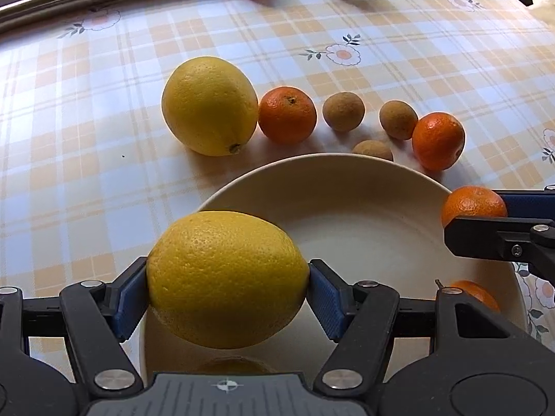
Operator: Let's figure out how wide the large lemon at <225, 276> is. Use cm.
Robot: 5.6 cm
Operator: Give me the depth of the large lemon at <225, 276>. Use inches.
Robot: 4.7 in
